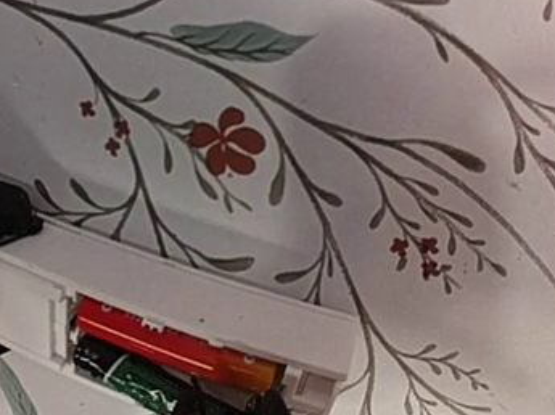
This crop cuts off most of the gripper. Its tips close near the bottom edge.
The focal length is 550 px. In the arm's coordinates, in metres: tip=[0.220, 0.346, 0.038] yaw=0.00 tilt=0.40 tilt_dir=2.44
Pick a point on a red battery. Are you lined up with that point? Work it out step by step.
Red battery: at (180, 351)
Spot straight below the gripper: (239, 388)
Offset right in the picture ≈ -0.012 m
Offset up in the picture ≈ 0.007 m
Picture right, in the arm's axes = (cos(yaw), sin(yaw)) = (cos(0.00), sin(0.00)) = (1.000, 0.000)
Picture up, in the arm's axes = (-sin(yaw), cos(yaw)) = (0.000, 1.000)
Move = offset right × picture right + offset up × picture up = -0.012 × (1.000, 0.000) + 0.007 × (0.000, 1.000) = (-0.012, 0.007) m
New position = tip + move = (0.220, 0.346) + (-0.012, 0.007) = (0.208, 0.353) m
Distance to move = √((-0.012)² + 0.007²) = 0.014 m
Lined up (within 0.02 m)? 0.014 < 0.02, so yes
